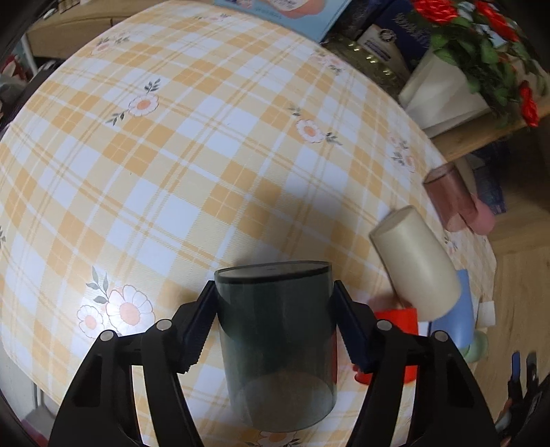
the smoky dark translucent cup near (275,344) depth estimate	81mm.
measured depth of the cream cup near (416,261)	154mm.
the brownish translucent cup near (447,195) distance from viewpoint	231mm.
d(the spot at (184,81), the yellow plaid tablecloth near (172,172))	108mm.
range to the spot at (383,153)	239mm.
